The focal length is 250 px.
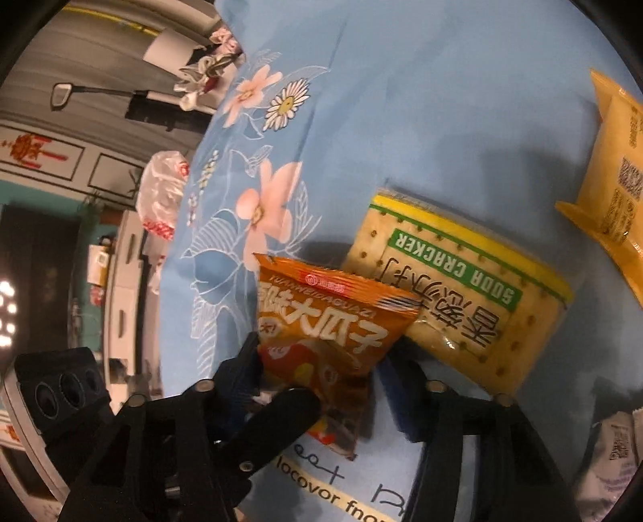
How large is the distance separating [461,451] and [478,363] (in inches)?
1.64

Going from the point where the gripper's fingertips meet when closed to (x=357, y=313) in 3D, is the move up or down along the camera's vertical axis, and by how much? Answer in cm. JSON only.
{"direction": "up", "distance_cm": 2.2}

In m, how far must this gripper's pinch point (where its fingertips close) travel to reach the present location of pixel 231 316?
0.088

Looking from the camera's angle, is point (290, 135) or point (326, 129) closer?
point (326, 129)

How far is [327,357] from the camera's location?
0.094m

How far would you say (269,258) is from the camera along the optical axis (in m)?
0.120

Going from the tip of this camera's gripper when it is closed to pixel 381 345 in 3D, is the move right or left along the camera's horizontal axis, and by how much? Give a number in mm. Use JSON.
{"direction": "right", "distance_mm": 23}

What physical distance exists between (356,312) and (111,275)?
1.983 meters

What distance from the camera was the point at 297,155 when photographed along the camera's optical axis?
0.170 meters

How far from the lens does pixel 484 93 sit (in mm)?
90

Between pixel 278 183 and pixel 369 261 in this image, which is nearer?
pixel 369 261

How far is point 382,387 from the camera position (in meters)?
0.110

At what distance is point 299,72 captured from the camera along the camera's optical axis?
194 mm

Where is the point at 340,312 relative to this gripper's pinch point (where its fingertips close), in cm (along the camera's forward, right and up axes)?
(-3.3, 0.7, 2.2)

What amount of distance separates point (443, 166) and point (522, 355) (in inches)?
3.73

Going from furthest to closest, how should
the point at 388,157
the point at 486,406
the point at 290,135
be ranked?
the point at 290,135, the point at 388,157, the point at 486,406

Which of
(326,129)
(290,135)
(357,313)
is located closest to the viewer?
(357,313)

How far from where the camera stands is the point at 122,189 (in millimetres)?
1497

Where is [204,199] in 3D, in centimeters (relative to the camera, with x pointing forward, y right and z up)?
(25.0, -12.9, 8.5)

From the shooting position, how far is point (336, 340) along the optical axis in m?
0.094

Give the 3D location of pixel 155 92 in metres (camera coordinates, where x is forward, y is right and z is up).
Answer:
(0.700, -0.741, 0.825)

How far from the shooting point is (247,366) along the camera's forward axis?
0.089 meters

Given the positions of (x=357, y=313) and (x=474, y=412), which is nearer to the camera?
(x=474, y=412)

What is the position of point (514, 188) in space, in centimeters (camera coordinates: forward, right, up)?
(8.3, 9.0, 4.0)

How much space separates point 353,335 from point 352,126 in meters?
0.133

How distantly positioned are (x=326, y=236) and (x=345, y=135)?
72mm

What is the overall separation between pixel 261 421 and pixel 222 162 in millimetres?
260
